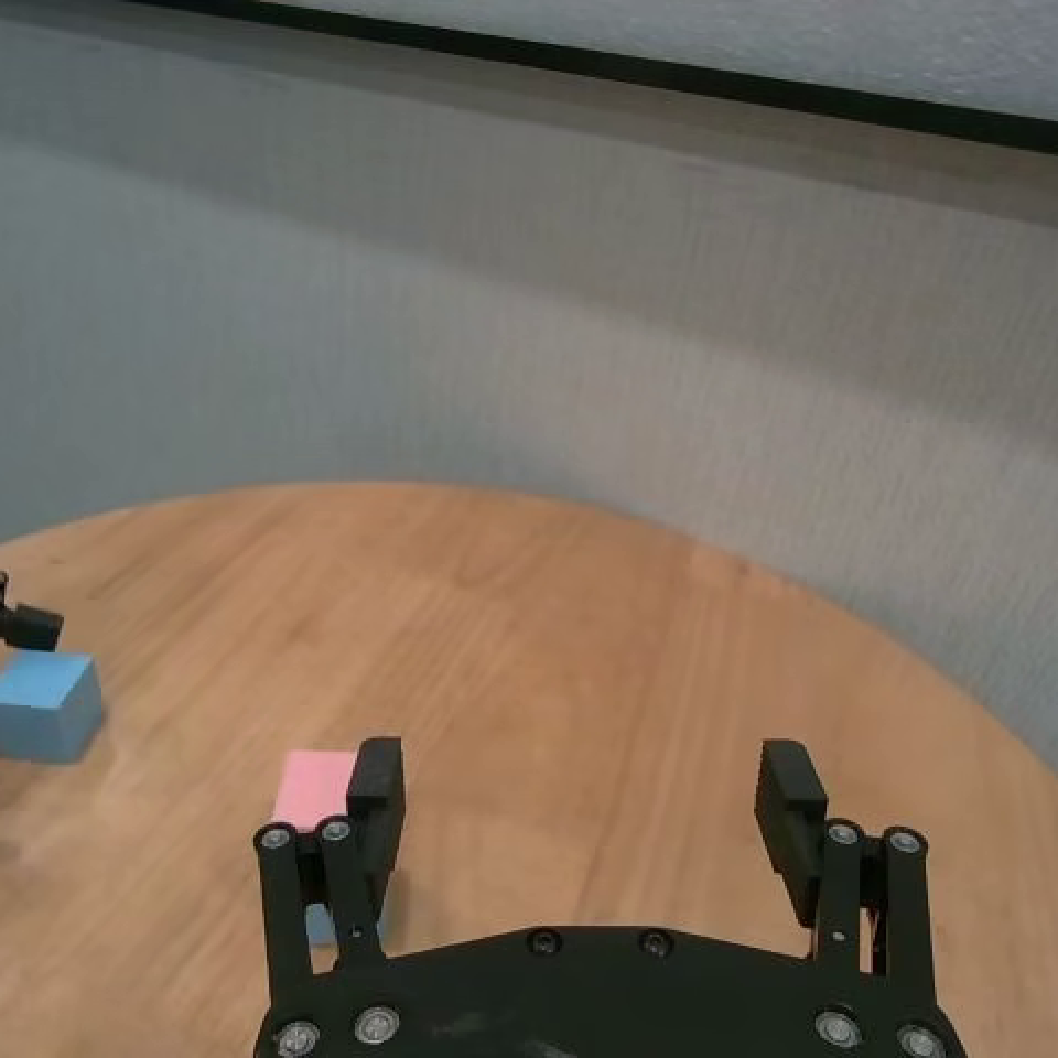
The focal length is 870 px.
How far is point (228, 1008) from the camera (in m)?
0.26
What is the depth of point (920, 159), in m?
0.38
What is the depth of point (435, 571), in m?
0.47
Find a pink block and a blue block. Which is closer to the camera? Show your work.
Pink block: pixel (316, 776), depth ≈ 26.7 cm
Blue block: pixel (42, 706), depth ≈ 32.0 cm
Depths: 26.7 < 32.0
Closer to the camera: pink block
